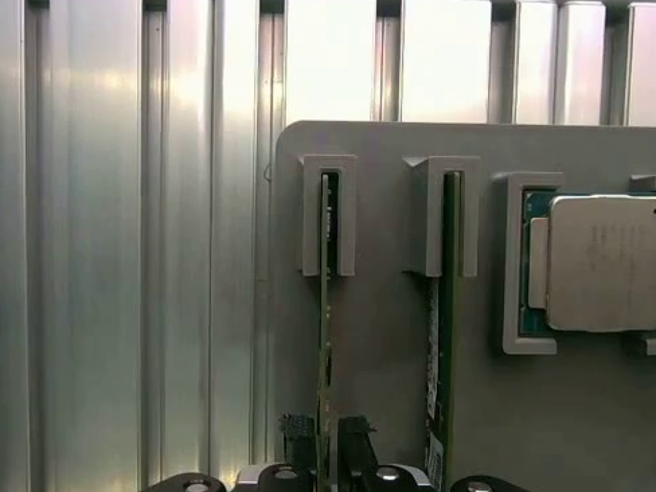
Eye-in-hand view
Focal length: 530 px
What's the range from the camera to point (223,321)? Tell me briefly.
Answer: The camera is 184mm from point (223,321).
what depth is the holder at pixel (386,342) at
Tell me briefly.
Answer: Looks like 178mm.
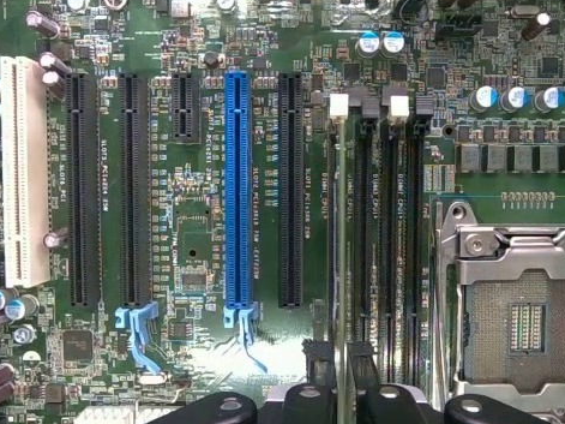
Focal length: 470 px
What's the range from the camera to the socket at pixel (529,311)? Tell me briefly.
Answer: The camera is 183mm from the socket at pixel (529,311).
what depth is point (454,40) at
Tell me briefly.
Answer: Looks like 182mm.
